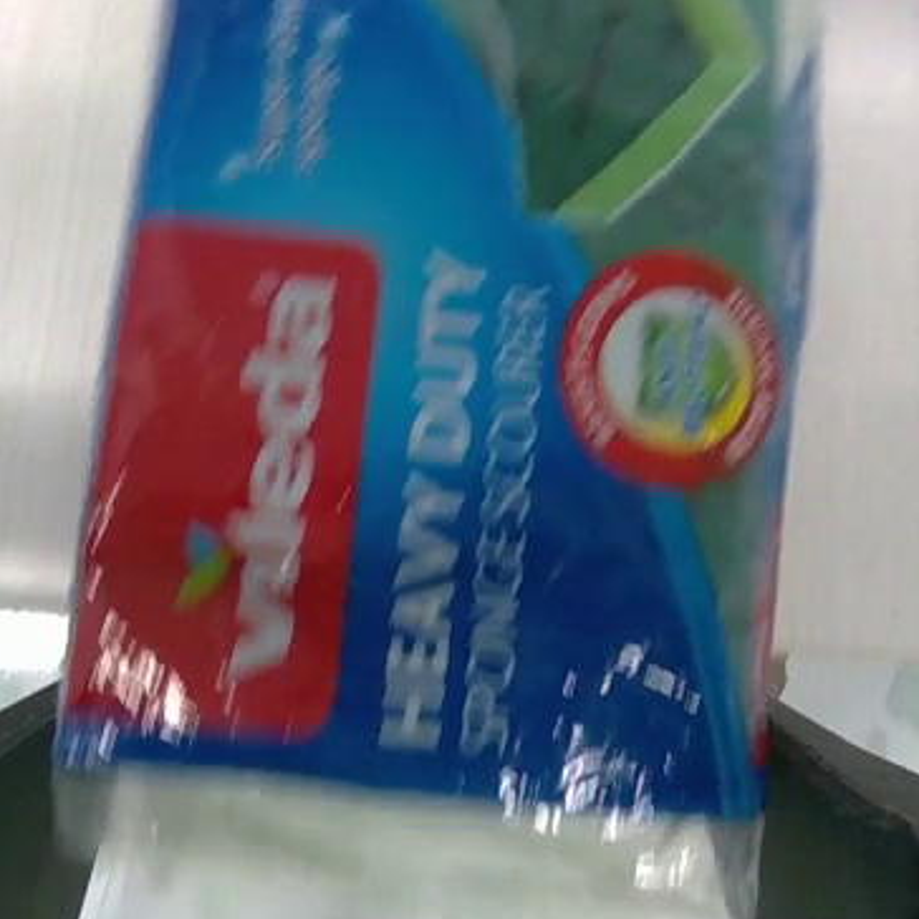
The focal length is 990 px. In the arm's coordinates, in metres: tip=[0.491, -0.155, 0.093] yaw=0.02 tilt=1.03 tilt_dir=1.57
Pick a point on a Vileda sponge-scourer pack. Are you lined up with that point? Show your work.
Vileda sponge-scourer pack: pixel (427, 571)
Spot straight below the gripper: (403, 693)
Offset right in the image ≈ 0.002 m
Offset up in the image ≈ 0.010 m
Image right, in the arm's axes = (cos(yaw), sin(yaw)) = (cos(0.02), sin(0.02)) = (1.000, 0.020)
Image up, in the arm's axes = (-sin(yaw), cos(yaw)) = (-0.020, 1.000)
Move = offset right × image right + offset up × image up = 0.002 × (1.000, 0.020) + 0.010 × (-0.020, 1.000) = (0.002, 0.010) m
Target = tip + move = (0.491, -0.155) + (0.002, 0.010) = (0.493, -0.145) m
Distance to move = √(0.002² + 0.010²) = 0.010 m
Lined up (within 0.02 m)? 0.010 < 0.02, so yes
